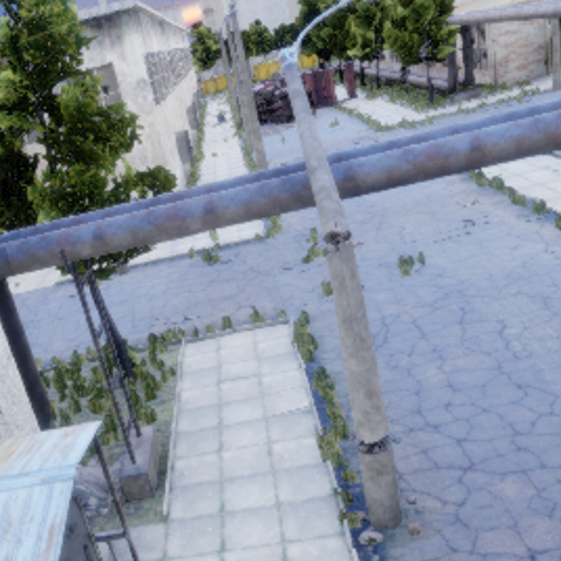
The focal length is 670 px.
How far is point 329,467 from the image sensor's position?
1232cm

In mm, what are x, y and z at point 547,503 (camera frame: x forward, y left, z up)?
(10967, -3969, -3460)

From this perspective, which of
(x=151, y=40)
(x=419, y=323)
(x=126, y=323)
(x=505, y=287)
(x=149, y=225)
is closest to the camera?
(x=149, y=225)

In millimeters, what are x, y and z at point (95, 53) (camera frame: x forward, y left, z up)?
(30159, 8491, 10208)

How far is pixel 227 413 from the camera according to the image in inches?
591

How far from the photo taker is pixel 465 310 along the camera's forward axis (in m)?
18.0

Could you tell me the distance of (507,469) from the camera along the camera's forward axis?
38.9 ft

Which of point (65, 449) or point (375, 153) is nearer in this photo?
point (65, 449)

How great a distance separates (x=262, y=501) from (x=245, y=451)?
171 cm

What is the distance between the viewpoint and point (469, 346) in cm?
1617

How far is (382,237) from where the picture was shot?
24.9m

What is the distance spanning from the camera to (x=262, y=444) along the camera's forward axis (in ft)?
44.6

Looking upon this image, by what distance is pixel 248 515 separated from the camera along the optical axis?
11.5 m

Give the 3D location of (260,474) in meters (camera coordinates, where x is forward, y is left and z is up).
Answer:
(12.66, 0.42, -3.71)

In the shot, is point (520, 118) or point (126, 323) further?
point (126, 323)

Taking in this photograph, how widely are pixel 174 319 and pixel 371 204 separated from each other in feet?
38.2

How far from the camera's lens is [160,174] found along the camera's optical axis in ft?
53.5

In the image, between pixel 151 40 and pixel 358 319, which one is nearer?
pixel 358 319

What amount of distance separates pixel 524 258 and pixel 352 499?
1141 centimetres

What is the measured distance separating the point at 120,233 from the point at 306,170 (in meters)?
3.15

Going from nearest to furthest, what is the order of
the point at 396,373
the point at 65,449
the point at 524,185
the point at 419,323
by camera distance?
the point at 65,449 < the point at 396,373 < the point at 419,323 < the point at 524,185

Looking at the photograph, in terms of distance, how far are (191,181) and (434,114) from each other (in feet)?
53.2

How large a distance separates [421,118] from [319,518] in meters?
38.6
